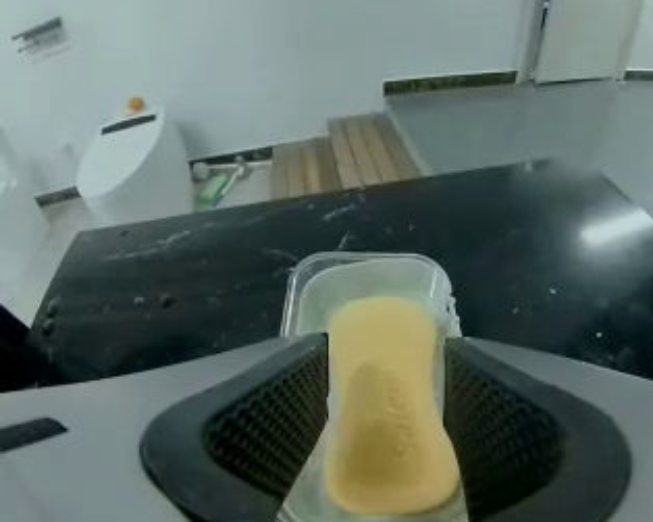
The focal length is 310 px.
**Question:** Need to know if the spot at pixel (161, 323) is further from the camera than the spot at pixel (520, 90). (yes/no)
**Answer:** No

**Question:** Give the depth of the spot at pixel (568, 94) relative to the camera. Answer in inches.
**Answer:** Depth: 56.3 inches.

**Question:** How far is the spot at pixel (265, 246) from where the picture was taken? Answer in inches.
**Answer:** The camera is 9.2 inches from the spot at pixel (265, 246).

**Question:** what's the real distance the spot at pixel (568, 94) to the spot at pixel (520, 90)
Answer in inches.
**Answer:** approx 13.4 inches

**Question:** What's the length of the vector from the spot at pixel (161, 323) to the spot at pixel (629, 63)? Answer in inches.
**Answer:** Roughly 118.5 inches in a straight line.

